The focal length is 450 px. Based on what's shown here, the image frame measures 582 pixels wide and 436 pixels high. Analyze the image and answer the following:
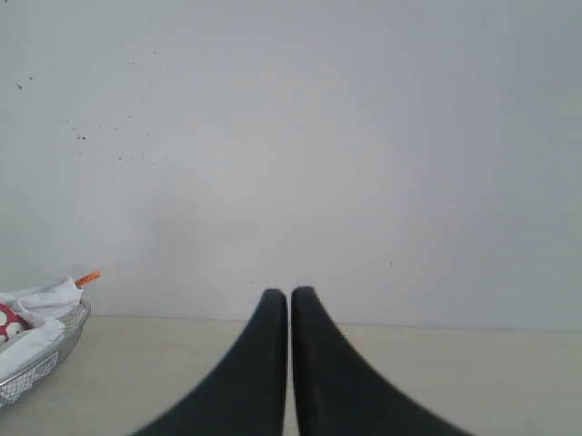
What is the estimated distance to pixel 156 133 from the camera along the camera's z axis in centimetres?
67.2

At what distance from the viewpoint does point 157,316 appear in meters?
0.765

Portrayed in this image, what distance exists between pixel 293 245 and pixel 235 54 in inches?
11.45

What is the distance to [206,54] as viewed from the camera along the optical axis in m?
0.630

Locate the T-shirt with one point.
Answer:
(36,312)

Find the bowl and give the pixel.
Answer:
(41,364)

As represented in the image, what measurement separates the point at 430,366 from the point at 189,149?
44.5 cm

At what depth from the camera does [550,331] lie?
0.641 meters

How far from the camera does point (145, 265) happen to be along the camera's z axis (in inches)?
29.03

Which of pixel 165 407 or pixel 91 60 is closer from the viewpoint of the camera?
pixel 165 407

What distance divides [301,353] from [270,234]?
595mm

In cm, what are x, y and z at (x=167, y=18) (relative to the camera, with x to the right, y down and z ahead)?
(-16.9, -25.2, 62.6)

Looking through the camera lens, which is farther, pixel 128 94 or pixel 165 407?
pixel 128 94

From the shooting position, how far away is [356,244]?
668mm

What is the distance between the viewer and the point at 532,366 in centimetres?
55.4

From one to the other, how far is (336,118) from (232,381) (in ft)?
1.881

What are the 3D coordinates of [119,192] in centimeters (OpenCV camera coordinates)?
(-26.7, -1.2, 70.7)

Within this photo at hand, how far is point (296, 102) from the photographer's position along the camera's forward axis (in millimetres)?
627
